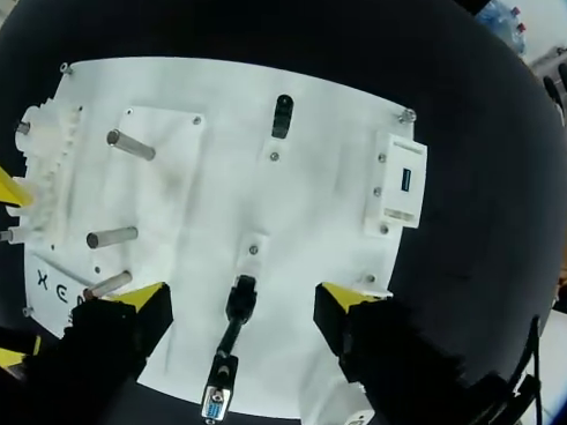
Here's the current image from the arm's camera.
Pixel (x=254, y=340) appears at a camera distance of 14.3 centimeters.
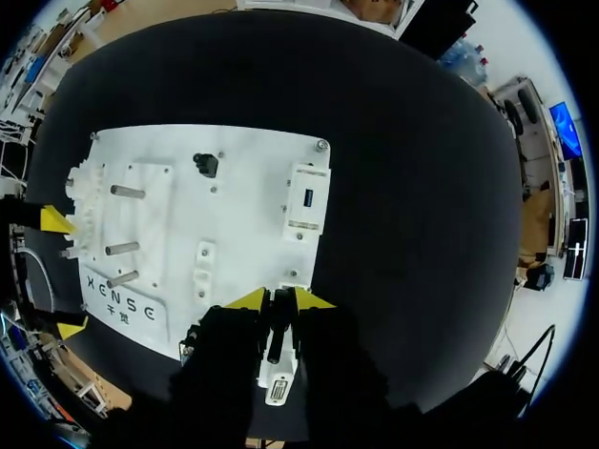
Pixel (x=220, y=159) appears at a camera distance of 15.9 centimeters.
